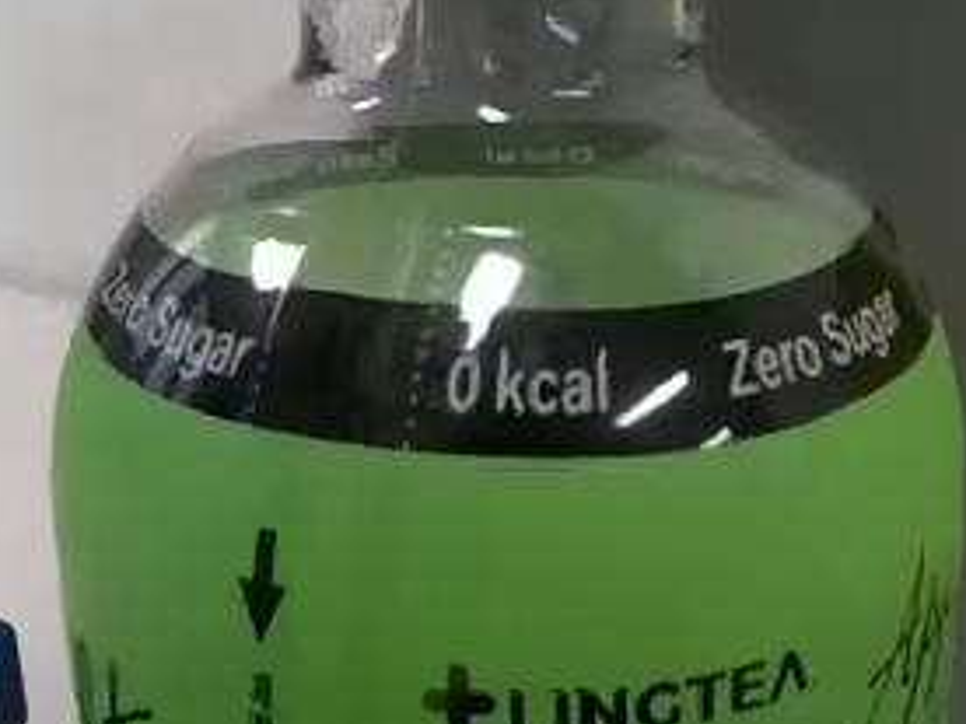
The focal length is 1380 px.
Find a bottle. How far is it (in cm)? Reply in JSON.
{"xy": [512, 589], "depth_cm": 7.1}
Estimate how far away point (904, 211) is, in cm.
21.1
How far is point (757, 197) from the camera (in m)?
0.084
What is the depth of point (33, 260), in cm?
54.9
